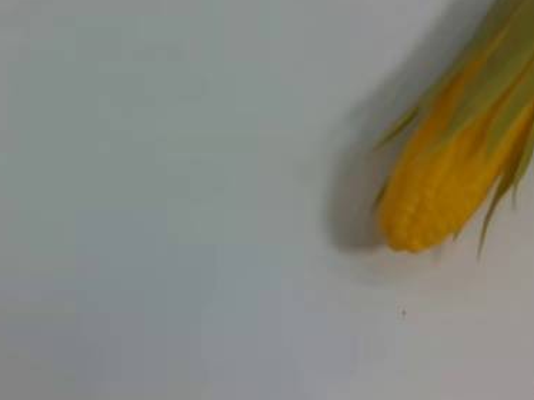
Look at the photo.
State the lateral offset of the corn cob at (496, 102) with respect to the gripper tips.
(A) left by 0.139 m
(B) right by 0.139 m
B
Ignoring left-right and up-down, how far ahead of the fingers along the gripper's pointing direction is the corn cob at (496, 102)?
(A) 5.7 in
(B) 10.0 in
B
